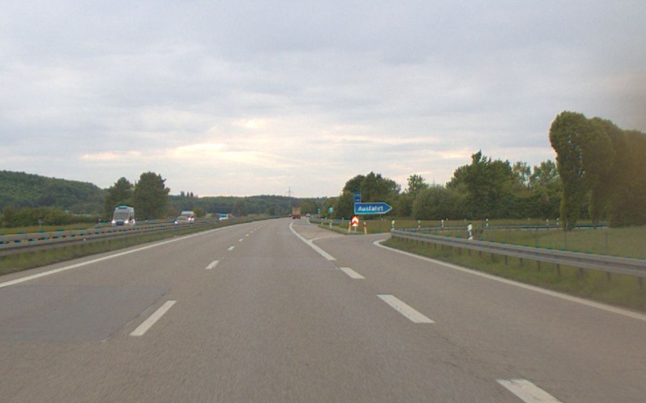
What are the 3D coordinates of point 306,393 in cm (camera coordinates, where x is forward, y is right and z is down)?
(1011, -15, 161)

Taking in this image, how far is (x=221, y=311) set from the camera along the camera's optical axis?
61.0 feet

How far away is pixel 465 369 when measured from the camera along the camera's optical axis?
11.7 m

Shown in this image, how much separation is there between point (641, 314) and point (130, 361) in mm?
9721

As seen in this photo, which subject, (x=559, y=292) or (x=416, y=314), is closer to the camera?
(x=416, y=314)

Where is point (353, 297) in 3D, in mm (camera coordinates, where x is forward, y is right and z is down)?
(21808, 572, 1740)

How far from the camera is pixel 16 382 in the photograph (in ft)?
34.2

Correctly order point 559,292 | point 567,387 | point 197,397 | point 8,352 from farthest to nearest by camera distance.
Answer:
point 559,292, point 8,352, point 567,387, point 197,397

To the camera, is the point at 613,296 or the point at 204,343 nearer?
the point at 204,343

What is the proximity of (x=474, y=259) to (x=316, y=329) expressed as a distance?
22.0m

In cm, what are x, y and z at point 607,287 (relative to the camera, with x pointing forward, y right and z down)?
(2289, 562, 163)

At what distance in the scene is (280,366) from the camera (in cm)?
1174

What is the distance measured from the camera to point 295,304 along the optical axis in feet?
66.2

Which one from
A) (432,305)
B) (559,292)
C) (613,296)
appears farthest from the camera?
(559,292)

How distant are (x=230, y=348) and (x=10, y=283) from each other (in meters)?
13.1

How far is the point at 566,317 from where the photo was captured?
1803 centimetres

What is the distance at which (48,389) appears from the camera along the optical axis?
10.1 m

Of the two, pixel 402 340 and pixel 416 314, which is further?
pixel 416 314

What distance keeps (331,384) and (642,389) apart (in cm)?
279

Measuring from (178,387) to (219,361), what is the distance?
187 cm

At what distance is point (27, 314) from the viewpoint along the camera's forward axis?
1770 cm

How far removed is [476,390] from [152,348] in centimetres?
445

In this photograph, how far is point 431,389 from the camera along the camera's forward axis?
33.9ft
